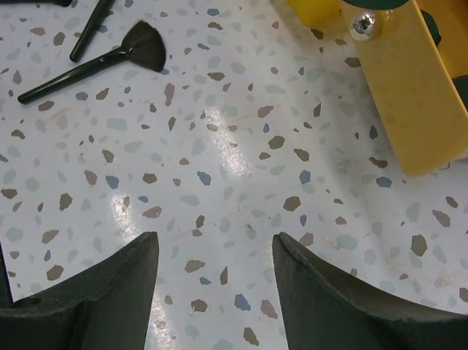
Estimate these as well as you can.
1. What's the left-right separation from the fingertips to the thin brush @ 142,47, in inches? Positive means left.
+3.5
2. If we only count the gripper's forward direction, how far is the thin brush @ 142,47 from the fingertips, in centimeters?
32.3
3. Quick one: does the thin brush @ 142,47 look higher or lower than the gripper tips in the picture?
higher
